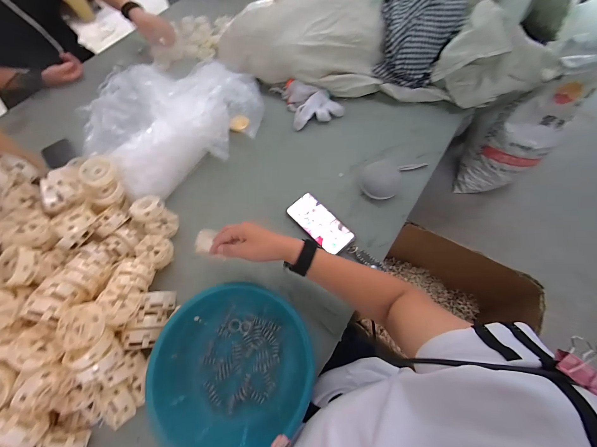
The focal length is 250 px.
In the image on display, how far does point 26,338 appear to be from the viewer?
1.226ft

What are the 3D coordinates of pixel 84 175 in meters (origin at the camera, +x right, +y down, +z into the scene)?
(-0.464, -0.104, 0.544)

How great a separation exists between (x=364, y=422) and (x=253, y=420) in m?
0.257

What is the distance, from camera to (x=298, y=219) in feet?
1.967

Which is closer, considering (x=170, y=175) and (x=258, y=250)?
(x=258, y=250)

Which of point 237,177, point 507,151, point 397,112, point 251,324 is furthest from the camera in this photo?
point 507,151

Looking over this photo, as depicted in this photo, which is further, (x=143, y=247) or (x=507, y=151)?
(x=507, y=151)

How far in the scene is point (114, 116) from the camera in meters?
0.676

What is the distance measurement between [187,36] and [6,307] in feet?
3.073

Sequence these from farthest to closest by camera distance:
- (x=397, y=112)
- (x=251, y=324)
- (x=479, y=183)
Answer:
(x=479, y=183), (x=397, y=112), (x=251, y=324)

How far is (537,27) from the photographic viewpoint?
3.589 feet

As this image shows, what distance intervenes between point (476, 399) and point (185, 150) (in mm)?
669

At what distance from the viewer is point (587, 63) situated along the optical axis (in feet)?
2.867

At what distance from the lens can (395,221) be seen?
1.952 ft

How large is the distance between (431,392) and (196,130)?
65.6 cm

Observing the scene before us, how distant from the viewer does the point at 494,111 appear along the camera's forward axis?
3.948 ft

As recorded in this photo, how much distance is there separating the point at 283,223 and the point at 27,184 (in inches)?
20.08

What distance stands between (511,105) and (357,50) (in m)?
0.893

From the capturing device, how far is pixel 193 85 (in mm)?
682

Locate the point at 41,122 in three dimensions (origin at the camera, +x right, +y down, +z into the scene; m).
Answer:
(-0.772, -0.305, 0.753)

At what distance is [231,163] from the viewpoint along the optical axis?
65.9 cm

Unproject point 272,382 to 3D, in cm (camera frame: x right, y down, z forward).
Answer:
(-4.6, 28.3, 44.7)

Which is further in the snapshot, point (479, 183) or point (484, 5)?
point (479, 183)
